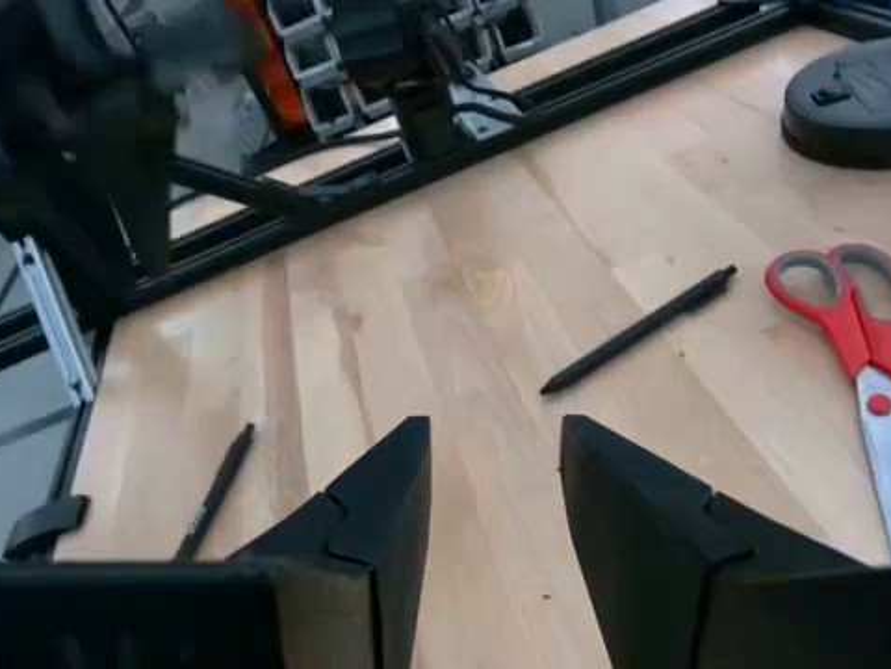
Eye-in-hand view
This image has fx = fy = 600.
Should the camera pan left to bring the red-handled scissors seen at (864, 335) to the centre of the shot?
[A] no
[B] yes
A
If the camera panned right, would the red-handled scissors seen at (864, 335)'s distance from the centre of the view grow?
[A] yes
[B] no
B
